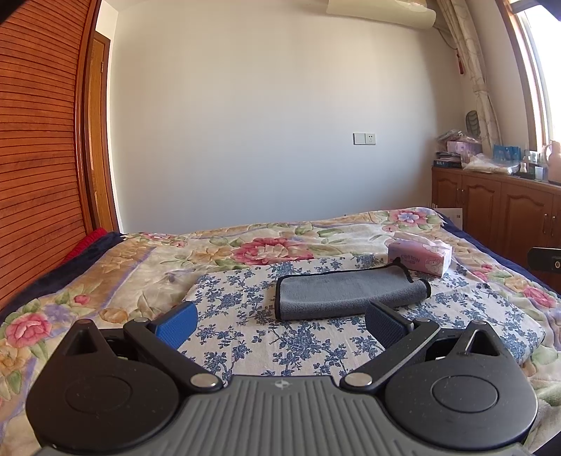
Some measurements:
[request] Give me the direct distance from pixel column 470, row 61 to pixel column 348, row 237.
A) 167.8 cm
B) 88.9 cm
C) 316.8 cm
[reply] A
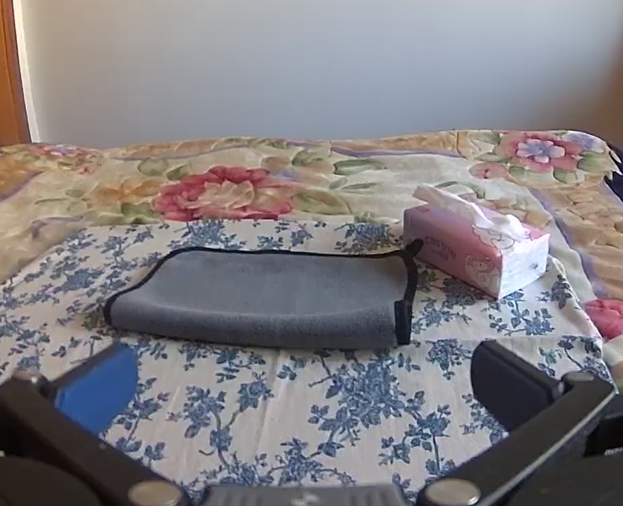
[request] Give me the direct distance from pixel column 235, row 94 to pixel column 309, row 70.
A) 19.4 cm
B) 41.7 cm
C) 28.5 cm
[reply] C
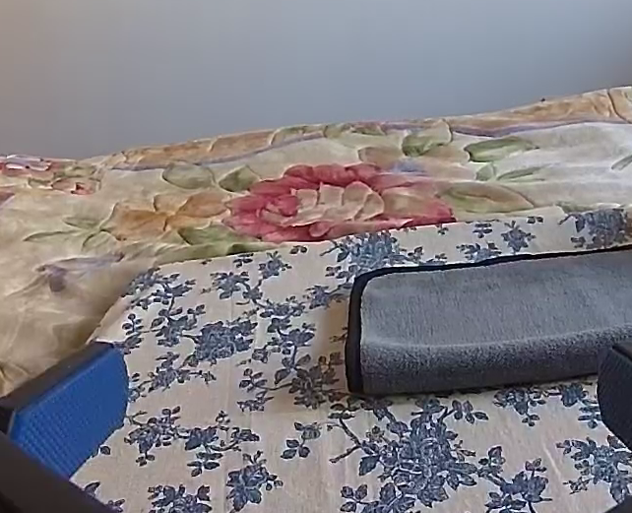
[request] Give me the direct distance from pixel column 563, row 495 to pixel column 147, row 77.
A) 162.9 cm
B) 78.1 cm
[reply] A
